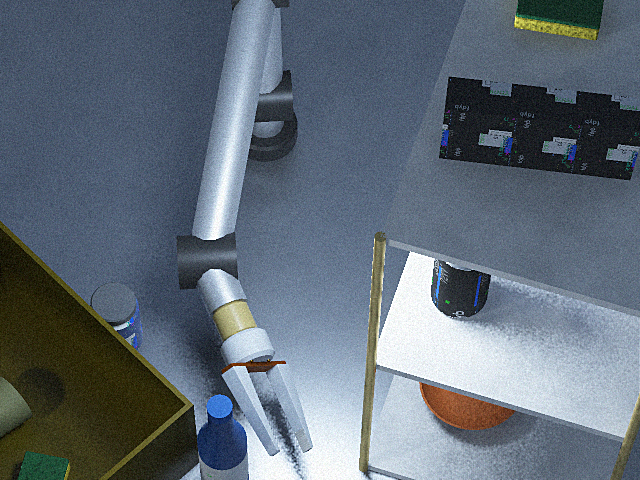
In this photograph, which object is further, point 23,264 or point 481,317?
point 23,264

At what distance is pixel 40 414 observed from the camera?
100.69 inches

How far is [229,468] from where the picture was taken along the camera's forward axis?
7.871 feet

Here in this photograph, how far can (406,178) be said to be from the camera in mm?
2060

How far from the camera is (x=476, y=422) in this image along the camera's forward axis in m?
2.536

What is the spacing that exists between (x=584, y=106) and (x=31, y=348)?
926 mm

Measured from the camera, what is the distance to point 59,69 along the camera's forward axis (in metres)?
2.831

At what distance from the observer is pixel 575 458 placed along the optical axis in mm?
2525

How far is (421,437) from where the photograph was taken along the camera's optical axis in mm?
2537

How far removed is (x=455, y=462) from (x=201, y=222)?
0.441 meters

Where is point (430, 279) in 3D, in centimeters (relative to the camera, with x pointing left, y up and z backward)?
(-12.9, -4.6, -232.6)

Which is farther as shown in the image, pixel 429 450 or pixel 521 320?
pixel 429 450

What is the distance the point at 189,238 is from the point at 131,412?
24.3 cm

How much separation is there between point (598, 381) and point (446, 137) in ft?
1.298

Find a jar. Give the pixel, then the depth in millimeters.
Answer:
(119, 310), 2519 millimeters

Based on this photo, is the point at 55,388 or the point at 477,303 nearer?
the point at 477,303

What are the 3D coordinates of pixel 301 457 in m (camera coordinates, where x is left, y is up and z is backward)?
(0.024, -0.276, -2.535)

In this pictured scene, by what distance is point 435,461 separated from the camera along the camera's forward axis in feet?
8.269
